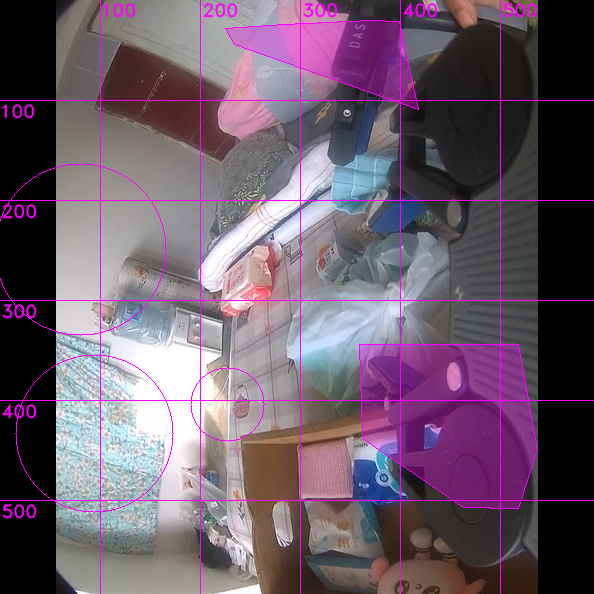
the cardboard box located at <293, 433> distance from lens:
27.0 cm.
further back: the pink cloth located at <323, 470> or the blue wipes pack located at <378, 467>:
The pink cloth.
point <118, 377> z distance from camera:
141.6 cm.
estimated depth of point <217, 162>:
277.4 cm.
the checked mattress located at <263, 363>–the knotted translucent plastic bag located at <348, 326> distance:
33.7 cm.
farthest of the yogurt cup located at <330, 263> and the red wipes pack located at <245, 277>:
The red wipes pack.
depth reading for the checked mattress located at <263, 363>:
56.0 cm.
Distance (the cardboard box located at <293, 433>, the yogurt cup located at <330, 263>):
24.8 cm.
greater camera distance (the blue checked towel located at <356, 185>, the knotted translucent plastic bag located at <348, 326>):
The blue checked towel.
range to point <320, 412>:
40.5 cm.
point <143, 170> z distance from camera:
205.7 cm.
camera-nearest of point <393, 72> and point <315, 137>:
Point <393, 72>.
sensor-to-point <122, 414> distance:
133.6 cm.
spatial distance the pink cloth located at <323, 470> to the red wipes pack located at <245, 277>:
42.3 cm.
